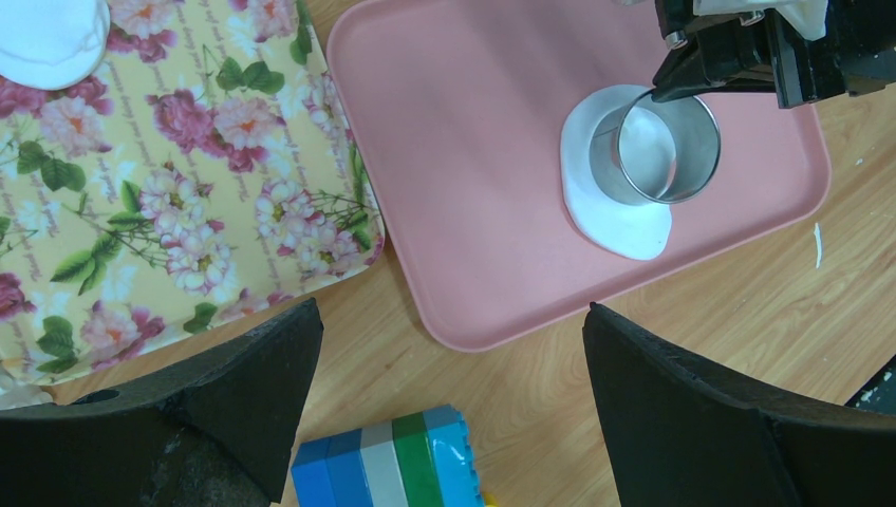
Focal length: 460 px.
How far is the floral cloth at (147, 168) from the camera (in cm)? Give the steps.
Physical size ≈ 16.4 cm
Edge pixels: (106, 54), (206, 329)
Size in pixels = √((206 − 106)² + (329 − 54)²) = 293 px
Distance = focal length × physical size ÷ size in pixels = 460 × 16.4 ÷ 293 = 25.7 cm
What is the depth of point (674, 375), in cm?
9.0
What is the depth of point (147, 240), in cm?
26.0
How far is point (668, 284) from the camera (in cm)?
31.7
